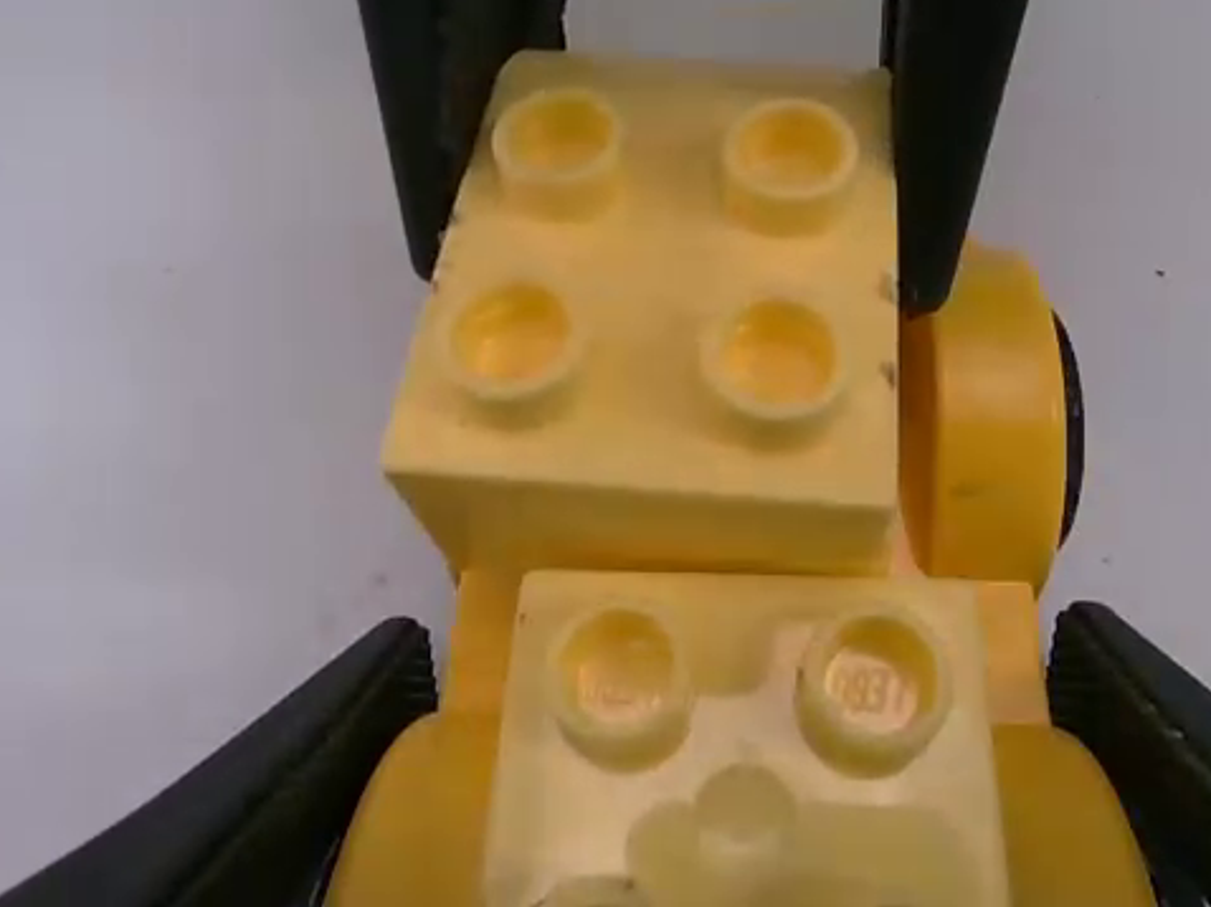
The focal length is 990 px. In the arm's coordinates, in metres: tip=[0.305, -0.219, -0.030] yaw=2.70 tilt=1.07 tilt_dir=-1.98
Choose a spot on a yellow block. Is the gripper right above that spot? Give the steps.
Yellow block: pixel (753, 710)
Spot straight below the gripper: (741, 669)
Offset right in the image ≈ 0.002 m
Offset up in the image ≈ -0.011 m
Image right, in the arm's axes = (cos(yaw), sin(yaw)) = (cos(2.70), sin(2.70)) = (-0.904, 0.427)
Image up, in the arm's axes = (-sin(yaw), cos(yaw)) = (-0.427, -0.904)
Move = offset right × image right + offset up × image up = 0.002 × (-0.904, 0.427) + (-0.011) × (-0.427, -0.904) = (0.003, 0.011) m
Target = tip + move = (0.305, -0.219) + (0.003, 0.011) = (0.308, -0.208) m
Distance to move = √(0.003² + 0.011²) = 0.011 m
Lined up (within 0.02 m)? 0.011 < 0.02, so yes
